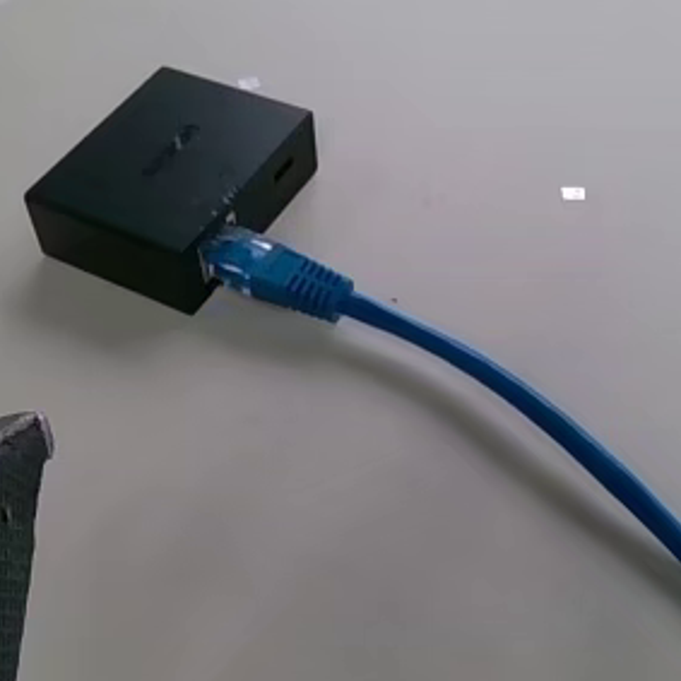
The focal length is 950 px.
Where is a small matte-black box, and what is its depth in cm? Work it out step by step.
Position in the image: (196, 155)
Edge pixels: (93, 272), (250, 93)
Apparent span = sqrt((250 - 93)**2 + (272 - 93)**2) = 238 px
Physical span ~ 5.6 cm
Depth = focal length * physical span / apparent span = 950 * 5.6 / 238 = 22.4 cm
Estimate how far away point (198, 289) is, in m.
0.200
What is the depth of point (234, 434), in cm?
18.0
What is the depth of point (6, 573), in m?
0.087
